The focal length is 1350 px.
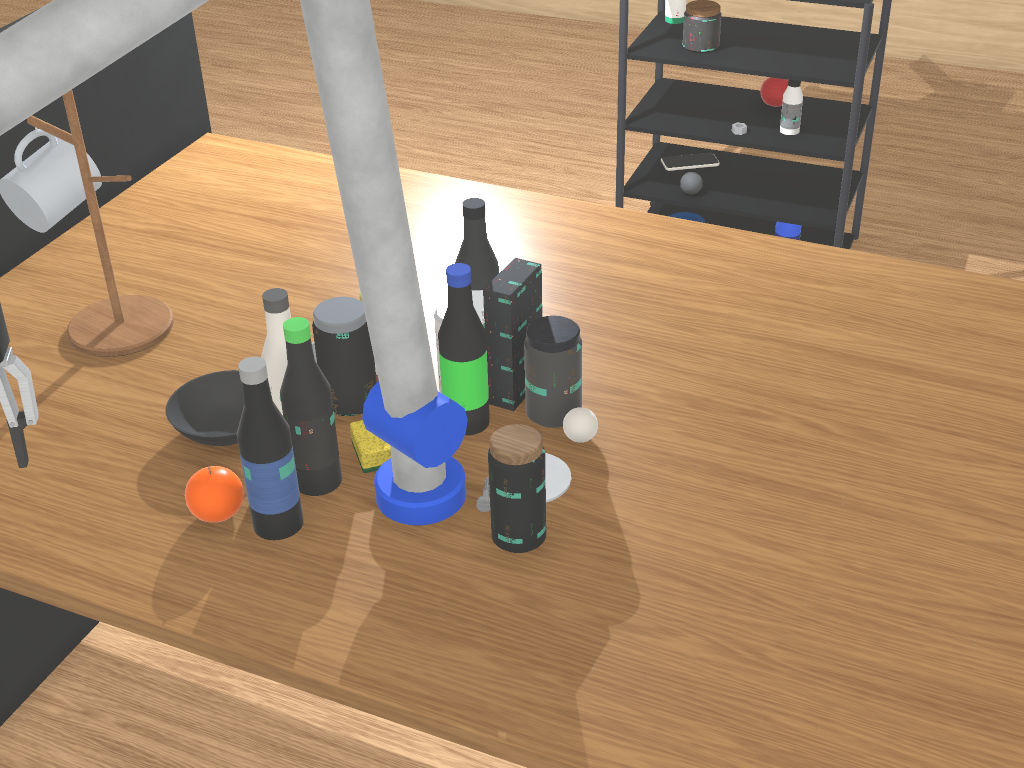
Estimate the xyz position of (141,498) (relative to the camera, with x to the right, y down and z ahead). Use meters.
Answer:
(-0.455, 0.141, 1.662)

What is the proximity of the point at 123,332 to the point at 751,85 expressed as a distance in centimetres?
304.4

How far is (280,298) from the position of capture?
1594 mm

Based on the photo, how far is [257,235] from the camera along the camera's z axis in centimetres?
219.7

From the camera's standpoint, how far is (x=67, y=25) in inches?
41.54

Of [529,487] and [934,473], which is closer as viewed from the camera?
[529,487]

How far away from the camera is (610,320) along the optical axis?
1.963 meters

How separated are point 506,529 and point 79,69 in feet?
2.331

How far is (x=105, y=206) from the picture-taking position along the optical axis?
2.293 meters

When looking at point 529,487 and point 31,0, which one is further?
point 31,0

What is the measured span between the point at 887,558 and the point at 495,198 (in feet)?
3.308

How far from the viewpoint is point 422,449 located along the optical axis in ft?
5.050

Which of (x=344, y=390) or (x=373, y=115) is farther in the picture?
(x=344, y=390)

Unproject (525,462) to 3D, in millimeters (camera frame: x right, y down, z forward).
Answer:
(15, 86, 1484)

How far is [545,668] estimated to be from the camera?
1.418 m

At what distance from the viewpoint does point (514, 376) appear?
175.9 centimetres

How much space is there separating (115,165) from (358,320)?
2.674ft
